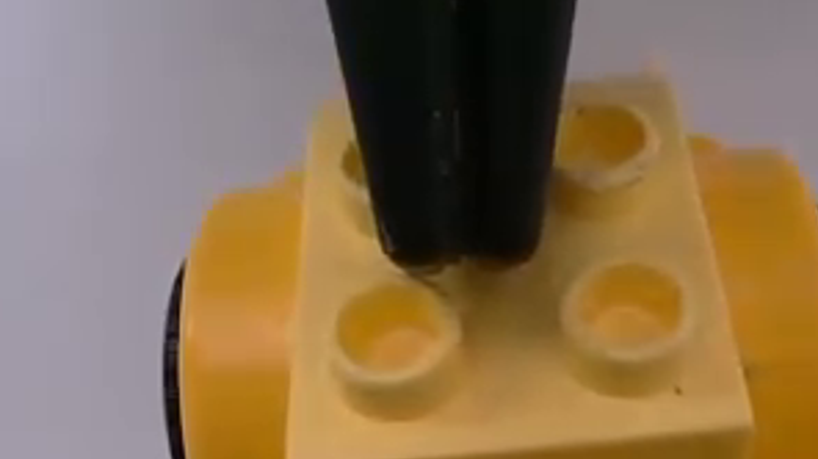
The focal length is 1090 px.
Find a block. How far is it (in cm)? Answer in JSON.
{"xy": [545, 410], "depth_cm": 7.1}
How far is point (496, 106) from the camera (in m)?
0.070
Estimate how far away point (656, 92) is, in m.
0.086
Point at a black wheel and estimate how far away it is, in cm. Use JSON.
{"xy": [172, 327], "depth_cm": 9.0}
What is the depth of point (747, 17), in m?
0.158
